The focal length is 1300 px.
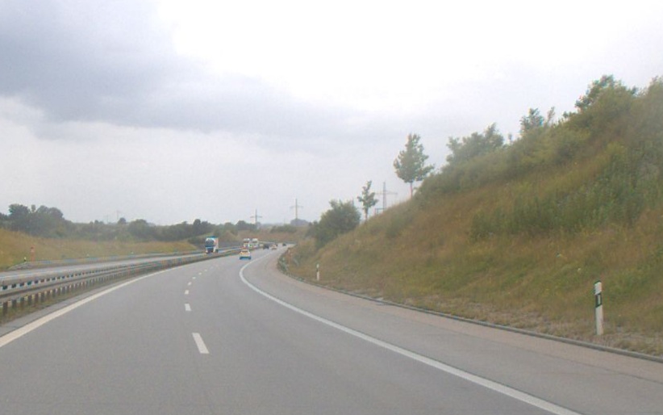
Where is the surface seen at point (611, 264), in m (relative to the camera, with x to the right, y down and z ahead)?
(7.54, 1.48, 36.16)

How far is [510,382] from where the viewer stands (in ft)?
56.9

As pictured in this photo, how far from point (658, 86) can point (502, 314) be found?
39946 mm

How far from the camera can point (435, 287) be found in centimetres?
4941

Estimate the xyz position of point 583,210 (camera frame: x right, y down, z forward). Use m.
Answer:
(8.39, 0.12, 44.70)

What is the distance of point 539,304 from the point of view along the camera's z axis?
35.6m

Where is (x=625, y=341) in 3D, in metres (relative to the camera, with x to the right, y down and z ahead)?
(5.46, 2.40, 24.90)

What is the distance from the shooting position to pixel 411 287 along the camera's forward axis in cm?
5163

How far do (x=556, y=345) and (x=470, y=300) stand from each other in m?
15.6

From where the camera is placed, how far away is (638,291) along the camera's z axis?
30971 mm

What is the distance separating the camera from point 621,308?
29947 millimetres

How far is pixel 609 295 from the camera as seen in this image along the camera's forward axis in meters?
31.8

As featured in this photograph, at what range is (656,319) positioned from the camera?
89.6 feet

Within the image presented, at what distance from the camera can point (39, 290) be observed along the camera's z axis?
3960 cm

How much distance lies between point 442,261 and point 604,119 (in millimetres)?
17521
